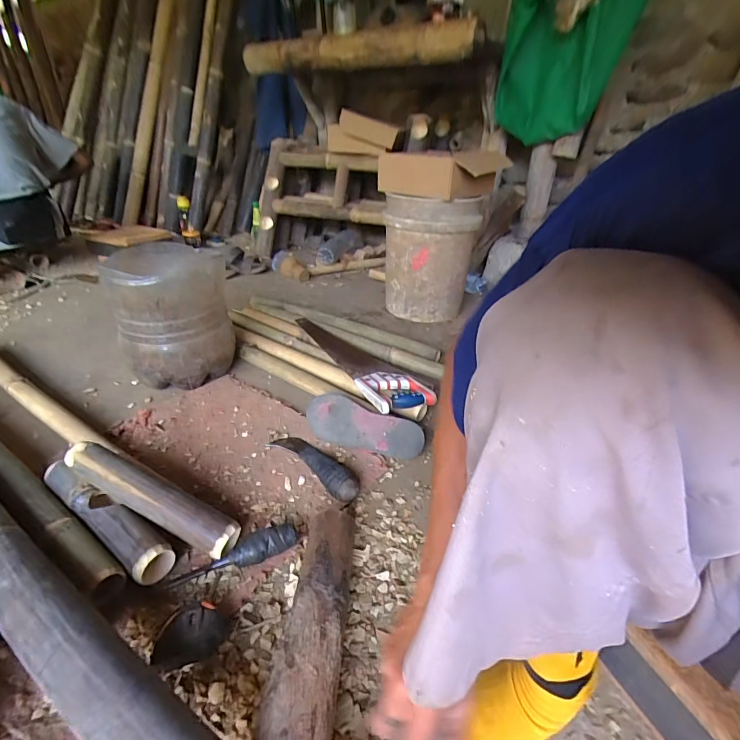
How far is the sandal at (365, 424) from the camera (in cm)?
77.9
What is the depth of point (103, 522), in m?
0.546
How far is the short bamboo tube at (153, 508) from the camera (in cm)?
57.4
